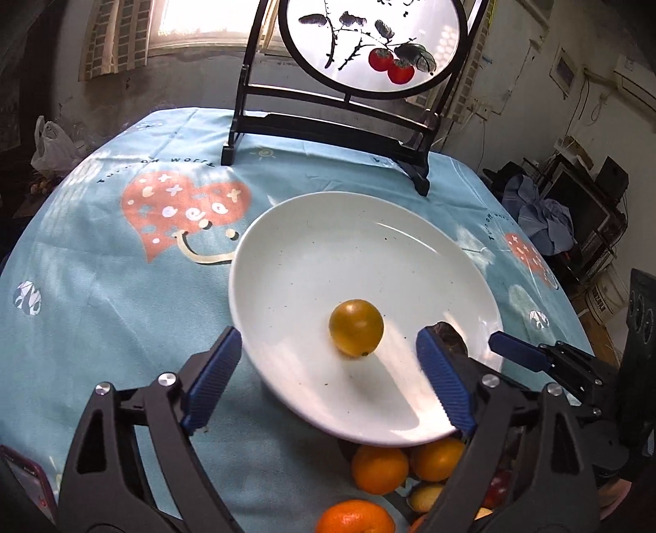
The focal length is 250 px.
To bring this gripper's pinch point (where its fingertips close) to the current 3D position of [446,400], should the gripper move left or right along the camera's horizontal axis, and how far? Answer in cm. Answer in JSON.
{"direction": "right", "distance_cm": 4.5}

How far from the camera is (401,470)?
0.355ft

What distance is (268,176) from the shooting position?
12.40 inches

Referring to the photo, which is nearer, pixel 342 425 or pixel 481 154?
pixel 342 425

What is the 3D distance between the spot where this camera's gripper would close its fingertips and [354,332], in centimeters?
3.5

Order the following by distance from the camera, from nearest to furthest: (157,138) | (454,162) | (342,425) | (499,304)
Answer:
(342,425), (499,304), (157,138), (454,162)

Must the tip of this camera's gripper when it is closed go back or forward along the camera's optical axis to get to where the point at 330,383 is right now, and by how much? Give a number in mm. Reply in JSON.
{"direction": "forward", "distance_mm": 30}

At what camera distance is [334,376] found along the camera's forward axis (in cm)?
16.5

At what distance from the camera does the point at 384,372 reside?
0.579 ft

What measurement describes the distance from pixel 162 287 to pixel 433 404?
23.5 centimetres

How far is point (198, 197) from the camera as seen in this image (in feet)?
0.822

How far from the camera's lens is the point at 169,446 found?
43 mm

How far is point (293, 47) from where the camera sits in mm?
290

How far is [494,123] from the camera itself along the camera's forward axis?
3.200ft

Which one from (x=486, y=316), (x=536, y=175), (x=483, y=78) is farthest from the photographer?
(x=536, y=175)

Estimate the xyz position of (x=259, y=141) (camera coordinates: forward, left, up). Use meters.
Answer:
(0.400, 0.121, 0.210)

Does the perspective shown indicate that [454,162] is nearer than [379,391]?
No

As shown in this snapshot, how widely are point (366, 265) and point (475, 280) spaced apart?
0.129 metres

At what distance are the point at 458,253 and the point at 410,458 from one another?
226mm

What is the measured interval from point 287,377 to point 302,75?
1020 mm

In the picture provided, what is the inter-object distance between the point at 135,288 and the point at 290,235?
0.150 meters

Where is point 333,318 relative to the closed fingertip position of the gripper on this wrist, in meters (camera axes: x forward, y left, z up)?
(0.039, -0.004, -0.005)

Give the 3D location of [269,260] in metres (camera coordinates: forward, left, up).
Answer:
(0.209, 0.050, 0.000)

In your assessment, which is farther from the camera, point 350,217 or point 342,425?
point 350,217

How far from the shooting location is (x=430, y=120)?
39.5cm

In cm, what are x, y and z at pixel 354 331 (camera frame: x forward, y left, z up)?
(15.9, -1.7, -4.6)

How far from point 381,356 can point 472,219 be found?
1.137 feet
